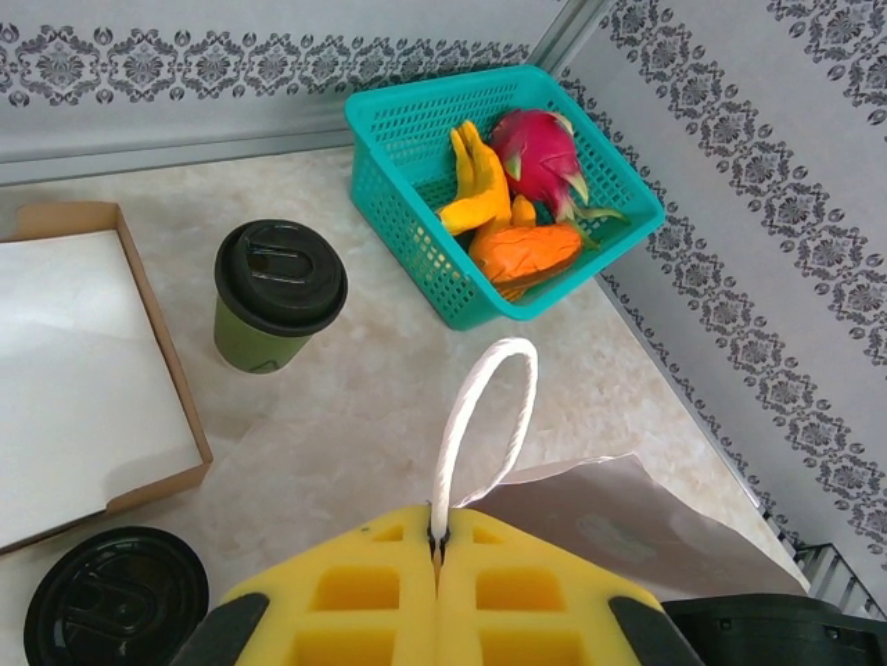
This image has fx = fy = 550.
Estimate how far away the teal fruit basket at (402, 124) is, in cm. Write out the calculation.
Actual size ≈ 26.3 cm
Edge pixels: (415, 83), (573, 289)
Apparent size = √((573 − 415)² + (289 − 83)²) = 260 px
Depth = focal length × actual size / apparent size = 550 × 26.3 / 260 = 55.6 cm
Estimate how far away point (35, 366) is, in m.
0.344
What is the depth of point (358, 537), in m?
0.079
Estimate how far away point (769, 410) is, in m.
0.687
